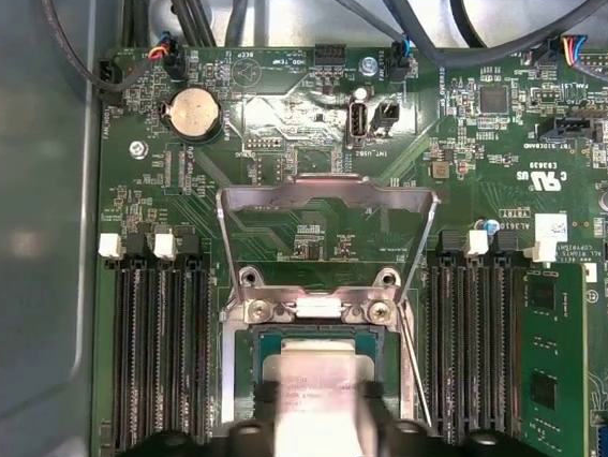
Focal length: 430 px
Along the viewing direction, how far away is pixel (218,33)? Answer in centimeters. around 19 centimetres
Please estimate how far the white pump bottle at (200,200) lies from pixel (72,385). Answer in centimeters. not in this picture
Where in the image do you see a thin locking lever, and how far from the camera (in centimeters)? (420,387), 17 centimetres
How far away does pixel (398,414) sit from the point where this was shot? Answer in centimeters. around 17 centimetres
